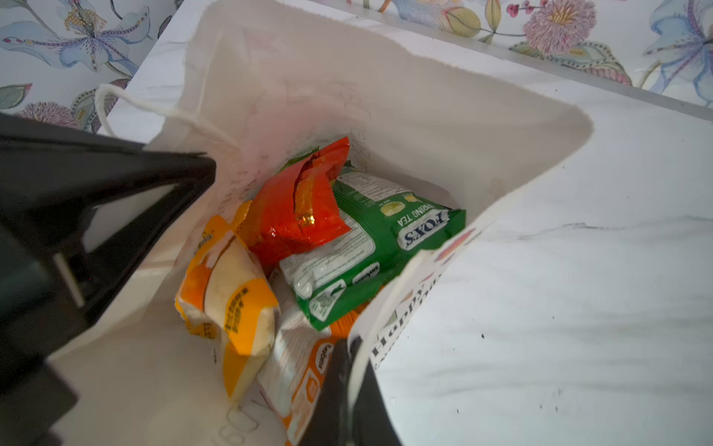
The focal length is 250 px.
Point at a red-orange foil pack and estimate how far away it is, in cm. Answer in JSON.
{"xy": [293, 220], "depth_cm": 15.6}
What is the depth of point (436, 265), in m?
0.114
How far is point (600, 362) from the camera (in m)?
0.315
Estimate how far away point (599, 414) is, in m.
0.303
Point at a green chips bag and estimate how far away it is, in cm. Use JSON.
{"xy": [335, 276], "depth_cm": 15.3}
